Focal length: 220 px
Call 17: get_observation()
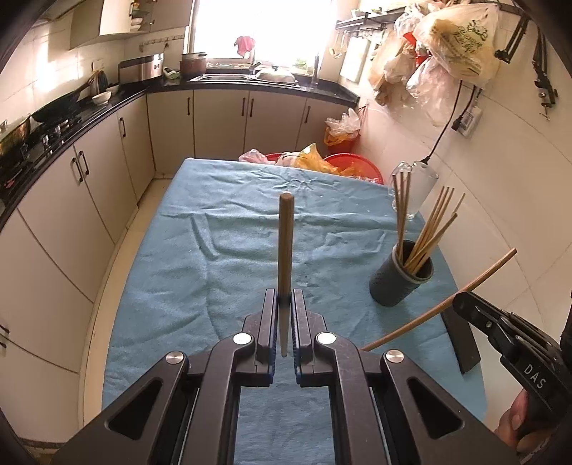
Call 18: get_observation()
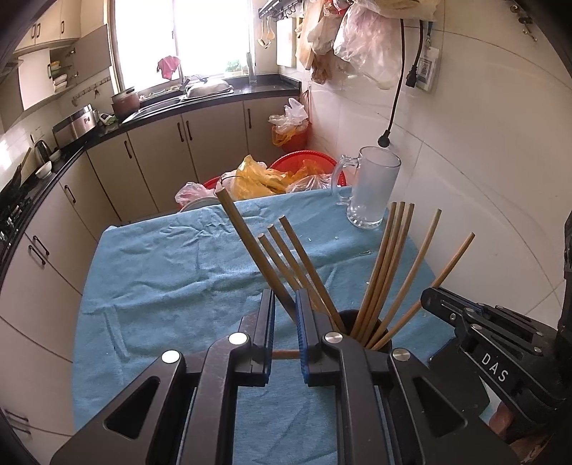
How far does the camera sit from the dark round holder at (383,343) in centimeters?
18.5
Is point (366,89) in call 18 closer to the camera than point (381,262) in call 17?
no
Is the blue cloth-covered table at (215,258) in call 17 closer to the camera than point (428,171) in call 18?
yes
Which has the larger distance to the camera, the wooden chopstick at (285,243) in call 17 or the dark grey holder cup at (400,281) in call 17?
dark grey holder cup
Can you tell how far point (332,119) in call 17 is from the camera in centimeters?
117.8
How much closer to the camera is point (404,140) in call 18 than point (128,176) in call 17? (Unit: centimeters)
61.1
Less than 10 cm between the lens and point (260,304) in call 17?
no
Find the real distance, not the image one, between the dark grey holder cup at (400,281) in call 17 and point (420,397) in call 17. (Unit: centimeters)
28.9
